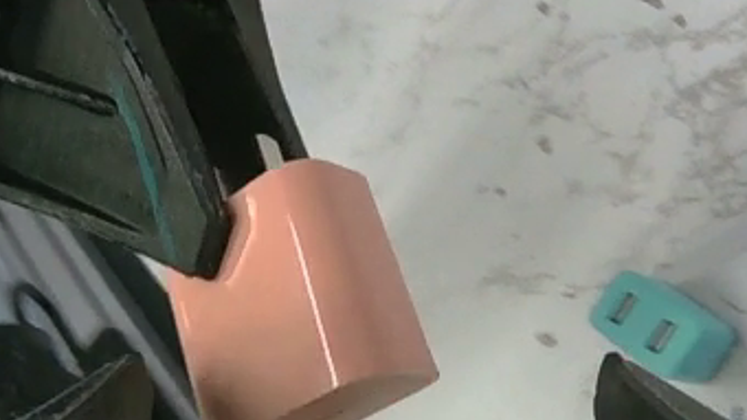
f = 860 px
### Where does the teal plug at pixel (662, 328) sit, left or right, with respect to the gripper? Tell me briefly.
That's right.

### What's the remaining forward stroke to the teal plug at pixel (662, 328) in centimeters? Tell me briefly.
Close to 9.7 cm.

